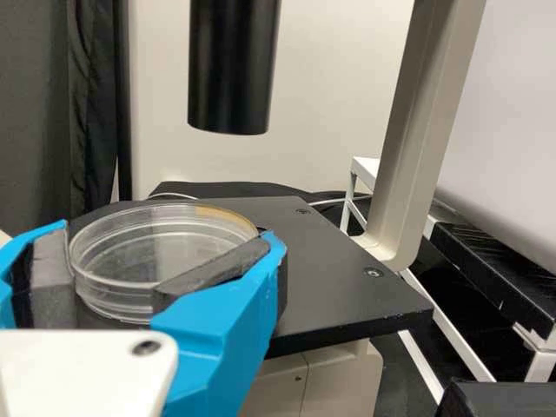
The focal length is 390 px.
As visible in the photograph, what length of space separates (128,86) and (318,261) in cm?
72.8

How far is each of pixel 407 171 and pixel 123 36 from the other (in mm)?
721

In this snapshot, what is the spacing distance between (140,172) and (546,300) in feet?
2.719

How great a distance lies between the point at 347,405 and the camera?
27.4 cm

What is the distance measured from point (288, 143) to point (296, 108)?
8.6 cm

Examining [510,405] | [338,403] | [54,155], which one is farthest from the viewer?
[54,155]

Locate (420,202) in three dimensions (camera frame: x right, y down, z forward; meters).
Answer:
(0.108, -0.002, 0.293)

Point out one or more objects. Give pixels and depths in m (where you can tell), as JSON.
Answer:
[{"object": "black cylinder", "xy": [233, 70]}, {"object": "petri dish", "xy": [143, 255]}, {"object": "black microscope stage", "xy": [334, 274], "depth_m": 0.246}]

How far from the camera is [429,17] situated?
26.1cm

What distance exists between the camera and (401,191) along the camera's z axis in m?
0.296

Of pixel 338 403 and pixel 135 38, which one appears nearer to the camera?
pixel 338 403

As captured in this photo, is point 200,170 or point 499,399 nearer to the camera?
point 499,399

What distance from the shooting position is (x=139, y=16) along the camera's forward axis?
0.804 metres

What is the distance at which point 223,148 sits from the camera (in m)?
0.926

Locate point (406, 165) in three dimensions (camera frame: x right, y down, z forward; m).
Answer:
(0.097, -0.030, 0.290)

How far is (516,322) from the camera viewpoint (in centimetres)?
28.8

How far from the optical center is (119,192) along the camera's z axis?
35.87 inches

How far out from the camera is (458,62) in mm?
257
